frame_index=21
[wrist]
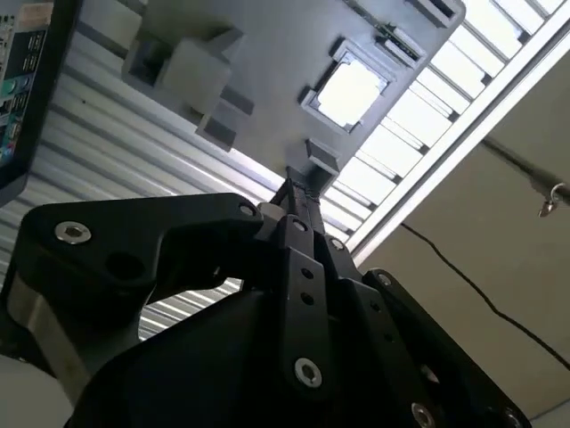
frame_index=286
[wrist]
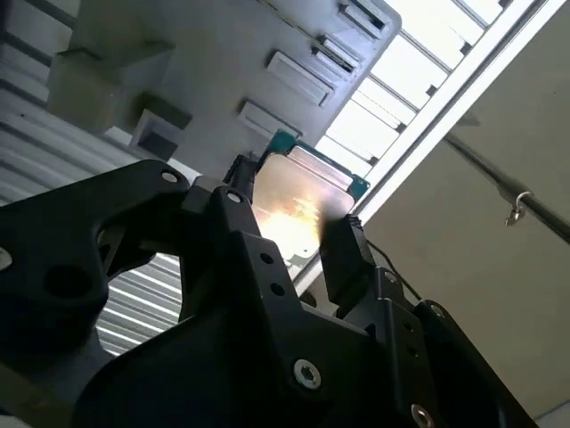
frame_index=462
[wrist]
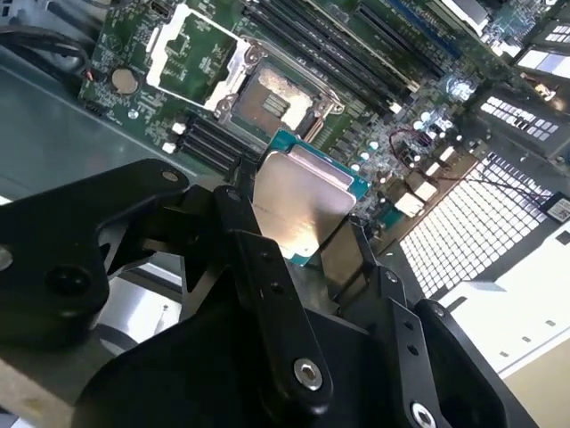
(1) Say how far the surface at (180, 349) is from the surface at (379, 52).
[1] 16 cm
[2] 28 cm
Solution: [2] 28 cm
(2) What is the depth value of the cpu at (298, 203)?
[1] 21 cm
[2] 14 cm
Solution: [2] 14 cm
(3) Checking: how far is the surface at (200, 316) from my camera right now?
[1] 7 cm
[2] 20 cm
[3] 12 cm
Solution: [1] 7 cm
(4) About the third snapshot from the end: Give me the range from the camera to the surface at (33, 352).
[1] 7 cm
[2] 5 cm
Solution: [1] 7 cm
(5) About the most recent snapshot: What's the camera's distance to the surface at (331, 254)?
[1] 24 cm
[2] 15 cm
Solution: [2] 15 cm
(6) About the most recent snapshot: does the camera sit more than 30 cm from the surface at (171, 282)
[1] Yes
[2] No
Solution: [2] No
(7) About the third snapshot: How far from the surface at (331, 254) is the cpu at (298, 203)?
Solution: 3 cm.
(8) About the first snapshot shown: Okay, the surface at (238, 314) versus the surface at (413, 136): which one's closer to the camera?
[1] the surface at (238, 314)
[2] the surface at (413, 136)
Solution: [1] the surface at (238, 314)
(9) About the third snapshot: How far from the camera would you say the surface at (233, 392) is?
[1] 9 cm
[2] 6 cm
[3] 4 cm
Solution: [2] 6 cm
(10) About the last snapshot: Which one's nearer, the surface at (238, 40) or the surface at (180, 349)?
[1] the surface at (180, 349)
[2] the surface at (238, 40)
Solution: [1] the surface at (180, 349)
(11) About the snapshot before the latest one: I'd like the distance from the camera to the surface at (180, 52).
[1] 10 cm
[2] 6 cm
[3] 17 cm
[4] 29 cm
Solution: [4] 29 cm
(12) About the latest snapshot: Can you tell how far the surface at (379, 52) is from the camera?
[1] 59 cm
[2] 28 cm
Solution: [2] 28 cm
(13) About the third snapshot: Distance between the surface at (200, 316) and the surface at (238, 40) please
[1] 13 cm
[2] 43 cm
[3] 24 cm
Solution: [3] 24 cm
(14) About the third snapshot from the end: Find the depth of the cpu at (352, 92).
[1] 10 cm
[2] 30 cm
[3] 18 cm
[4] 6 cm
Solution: [2] 30 cm
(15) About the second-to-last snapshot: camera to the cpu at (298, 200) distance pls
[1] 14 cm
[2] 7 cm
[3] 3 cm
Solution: [1] 14 cm
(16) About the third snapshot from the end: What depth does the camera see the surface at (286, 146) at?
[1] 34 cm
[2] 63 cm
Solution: [1] 34 cm
